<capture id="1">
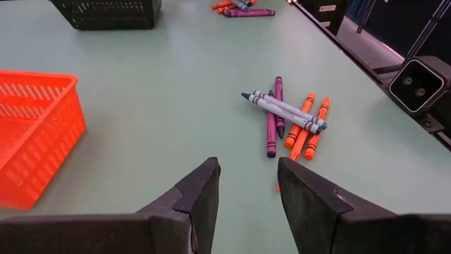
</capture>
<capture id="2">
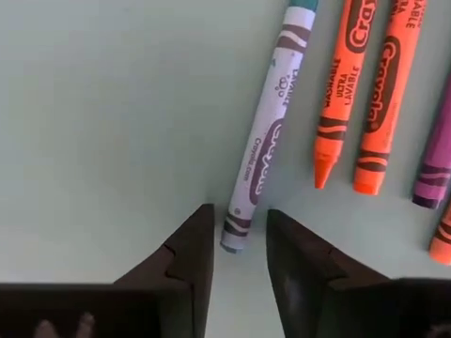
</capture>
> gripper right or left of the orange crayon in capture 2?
left
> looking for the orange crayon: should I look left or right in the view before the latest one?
right
